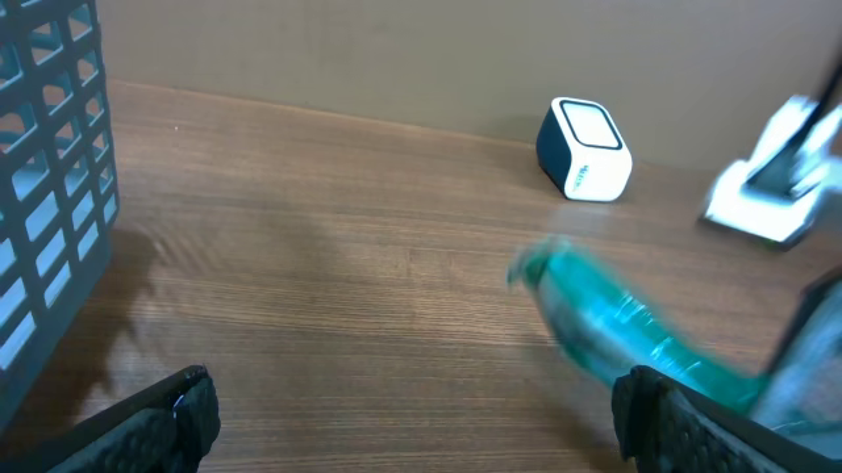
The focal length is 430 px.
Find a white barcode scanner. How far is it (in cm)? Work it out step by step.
Location: (580, 146)
Edge pixels: (537, 144), (630, 155)
Span in pixels = sqrt((630 - 537)^2 + (155 - 144)^2) = 94 px
Physical span: about 11.7 cm
Depth = focal length * physical span / span in pixels = 430 * 11.7 / 94 = 53.5 cm
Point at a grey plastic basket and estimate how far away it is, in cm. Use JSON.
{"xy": [59, 201], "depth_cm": 22.9}
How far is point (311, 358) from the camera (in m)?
0.28
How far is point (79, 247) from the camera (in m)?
0.26
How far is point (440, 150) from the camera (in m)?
0.57
